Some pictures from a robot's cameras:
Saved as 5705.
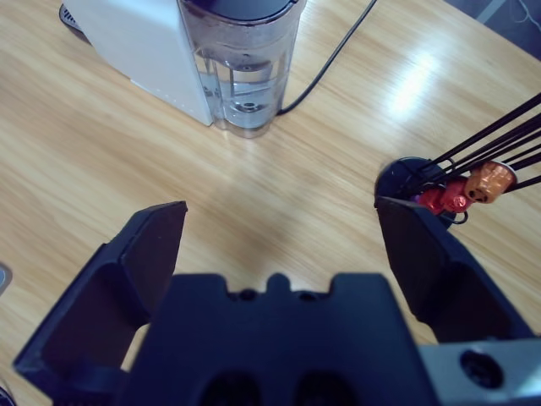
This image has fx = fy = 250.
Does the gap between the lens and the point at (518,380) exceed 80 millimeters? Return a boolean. False
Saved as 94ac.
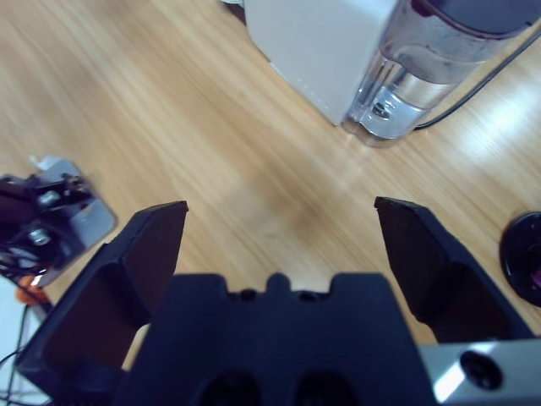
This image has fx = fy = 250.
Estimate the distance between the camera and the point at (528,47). 338 millimeters
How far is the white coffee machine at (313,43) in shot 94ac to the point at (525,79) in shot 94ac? 317 millimeters
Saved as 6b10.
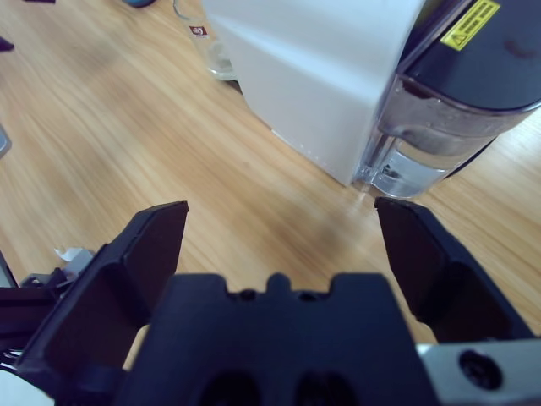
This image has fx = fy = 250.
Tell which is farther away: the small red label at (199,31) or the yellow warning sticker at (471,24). The small red label
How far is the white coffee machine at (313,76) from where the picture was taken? 181 millimeters
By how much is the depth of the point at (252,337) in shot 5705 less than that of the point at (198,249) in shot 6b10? 255 millimeters
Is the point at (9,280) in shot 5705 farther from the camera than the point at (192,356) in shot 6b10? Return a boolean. True
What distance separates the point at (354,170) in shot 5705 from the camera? 337 millimeters
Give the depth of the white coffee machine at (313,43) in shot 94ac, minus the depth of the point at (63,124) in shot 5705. -70 millimeters
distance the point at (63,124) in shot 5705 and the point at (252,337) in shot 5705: 402 millimeters
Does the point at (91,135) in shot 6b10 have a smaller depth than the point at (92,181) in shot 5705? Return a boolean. False
